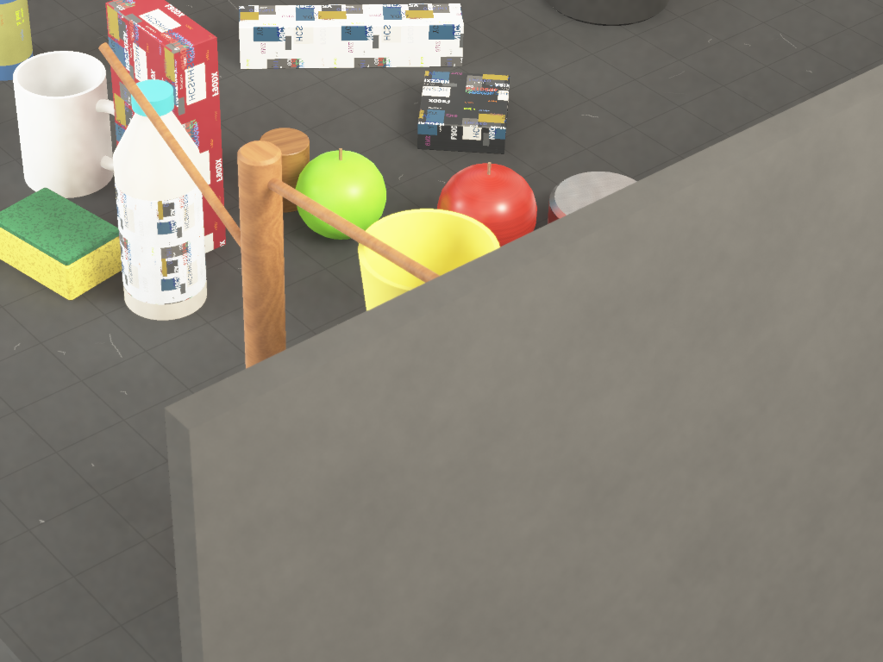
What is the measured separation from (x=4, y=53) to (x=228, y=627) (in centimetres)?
92.0

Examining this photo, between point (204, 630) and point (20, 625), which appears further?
point (20, 625)

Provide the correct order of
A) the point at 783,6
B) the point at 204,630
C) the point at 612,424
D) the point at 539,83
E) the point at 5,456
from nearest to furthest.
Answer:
the point at 204,630 < the point at 612,424 < the point at 5,456 < the point at 539,83 < the point at 783,6

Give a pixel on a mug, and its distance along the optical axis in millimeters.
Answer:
[64, 122], 1667 millimeters

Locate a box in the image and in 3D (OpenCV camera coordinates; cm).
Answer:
(463, 112), at (1.9, -18.5, 178.0)

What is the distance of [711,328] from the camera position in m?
1.206

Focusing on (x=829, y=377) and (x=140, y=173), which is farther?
(x=140, y=173)

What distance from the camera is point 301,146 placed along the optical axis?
1678 mm

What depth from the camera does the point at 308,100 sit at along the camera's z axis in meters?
1.838

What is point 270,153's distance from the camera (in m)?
1.216

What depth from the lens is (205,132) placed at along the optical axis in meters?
1.591

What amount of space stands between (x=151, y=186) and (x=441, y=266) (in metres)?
0.375

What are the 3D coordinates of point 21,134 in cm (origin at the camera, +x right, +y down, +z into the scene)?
(-33.9, -15.9, 169.7)

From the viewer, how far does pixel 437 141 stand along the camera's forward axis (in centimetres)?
177.6

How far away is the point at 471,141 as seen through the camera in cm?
177.3

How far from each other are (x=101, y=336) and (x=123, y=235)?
0.258 feet

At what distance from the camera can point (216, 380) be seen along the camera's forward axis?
153.5cm

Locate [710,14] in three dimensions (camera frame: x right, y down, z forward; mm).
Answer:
(252, -297, 1976)

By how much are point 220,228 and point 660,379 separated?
0.556m
